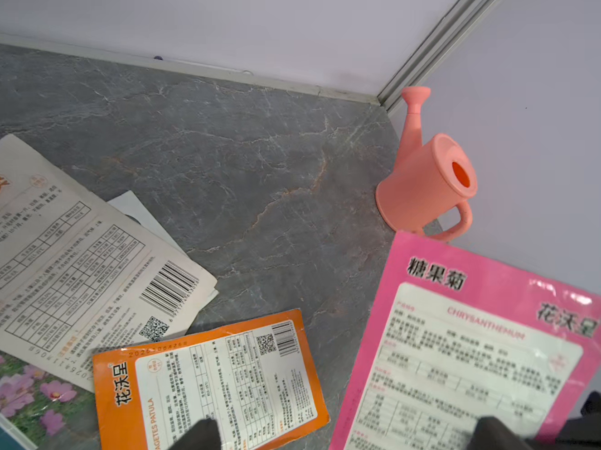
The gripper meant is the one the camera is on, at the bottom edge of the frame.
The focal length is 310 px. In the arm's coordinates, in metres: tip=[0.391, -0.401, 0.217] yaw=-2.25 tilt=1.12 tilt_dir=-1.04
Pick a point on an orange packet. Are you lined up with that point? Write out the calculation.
Orange packet: at (236, 374)
Where the gripper would land, going straight down: (190, 446)
Offset right in the picture ≈ 0.025 m
Offset up in the picture ≈ 0.052 m
Picture right, in the arm's axes = (cos(yaw), sin(yaw)) = (cos(-2.25), sin(-2.25)) = (-0.628, -0.778)
Picture up, in the arm's axes = (-sin(yaw), cos(yaw)) = (0.778, -0.628)
Move = offset right × picture right + offset up × picture up = 0.025 × (-0.628, -0.778) + 0.052 × (0.778, -0.628) = (0.025, -0.052) m
Target = tip + move = (0.391, -0.401) + (0.025, -0.052) = (0.416, -0.453) m
Distance to move = √(0.025² + (-0.052)²) = 0.058 m
Lined up (within 0.02 m)? 0.058 ≥ 0.02, so no
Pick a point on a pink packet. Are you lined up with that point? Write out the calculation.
Pink packet: at (484, 338)
Where the gripper would land, going straight down: (190, 446)
Offset right in the picture ≈ 0.067 m
Offset up in the picture ≈ 0.038 m
Picture right, in the arm's axes = (cos(yaw), sin(yaw)) = (cos(-2.25), sin(-2.25)) = (-0.628, -0.778)
Picture up, in the arm's axes = (-sin(yaw), cos(yaw)) = (0.778, -0.628)
Move = offset right × picture right + offset up × picture up = 0.067 × (-0.628, -0.778) + 0.038 × (0.778, -0.628) = (-0.013, -0.076) m
Target = tip + move = (0.391, -0.401) + (-0.013, -0.076) = (0.378, -0.477) m
Distance to move = √((-0.013)² + (-0.076)²) = 0.077 m
Lined up (within 0.02 m)? 0.077 ≥ 0.02, so no
